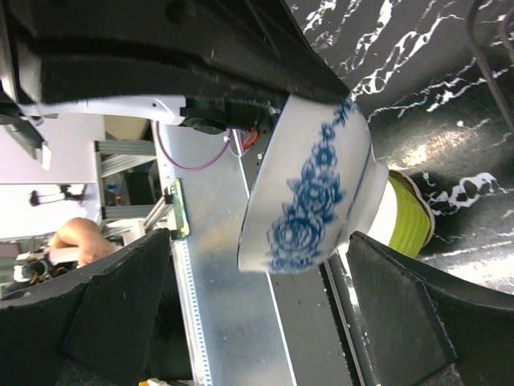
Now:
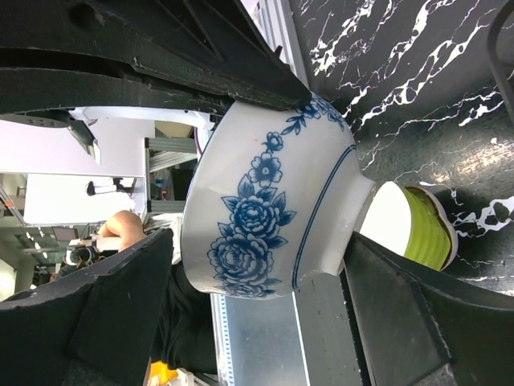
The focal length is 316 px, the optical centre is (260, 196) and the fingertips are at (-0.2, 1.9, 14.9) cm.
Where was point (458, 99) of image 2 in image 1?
[425, 86]
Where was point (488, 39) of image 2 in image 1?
[467, 23]
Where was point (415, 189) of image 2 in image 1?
[393, 172]
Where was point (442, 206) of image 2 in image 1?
[418, 187]
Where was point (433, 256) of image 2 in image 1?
[416, 236]
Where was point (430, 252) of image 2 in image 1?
[413, 232]
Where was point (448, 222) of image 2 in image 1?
[425, 202]
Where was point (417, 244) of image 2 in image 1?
[402, 226]
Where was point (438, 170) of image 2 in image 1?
[409, 154]
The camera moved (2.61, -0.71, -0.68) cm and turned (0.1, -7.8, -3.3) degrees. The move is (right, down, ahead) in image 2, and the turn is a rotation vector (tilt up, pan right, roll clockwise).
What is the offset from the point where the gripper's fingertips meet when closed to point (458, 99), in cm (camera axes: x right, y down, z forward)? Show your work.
In image 1: (425, 86)
Lens distortion: small
Without the rotation = (425, 86) rotated by (-0.1, 7.8, 3.3) degrees = (491, 89)
Shift in x = 491 - 458 = 33 px
Pixels from centre = 491 - 260 = 231 px
Depth = (focal length × move right - pixels from centre × move ahead) / shift = (316 × 2.61 - 231 × (-0.68)) / 33 = (824.76 - (-157.08)) / 33 = 981.84 / 33 = 29.8 cm
Right of the camera ≈ 19.0 cm
Down from the camera ≈ -9.3 cm
Offset = (right, down, depth) - fingertips = (19.0, -9.3, 29.8) - (-0.2, 1.9, 14.9) = (19.2, -11.2, 14.9) cm
Would closing now pinch that exact spot? no
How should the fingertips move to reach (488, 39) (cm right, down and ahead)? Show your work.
In image 1: (467, 23)
Lens distortion: small
Without the rotation = (467, 23) rotated by (-0.1, 7.8, 3.3) degrees = (546, 19)
Shift in x = 546 - 488 = 58 px
Pixels from centre = 546 - 260 = 286 px
Depth = (focal length × move right - pixels from centre × move ahead) / shift = (316 × 2.61 - 286 × (-0.68)) / 58 = (824.76 - (-194.48)) / 58 = 1019.24 / 58 = 17.6 cm
Right of the camera ≈ 12.9 cm
Down from the camera ≈ -8.9 cm
Offset = (right, down, depth) - fingertips = (12.9, -8.9, 17.6) - (-0.2, 1.9, 14.9) = (13.1, -10.8, 2.7) cm
Would closing now pinch that exact spot? no
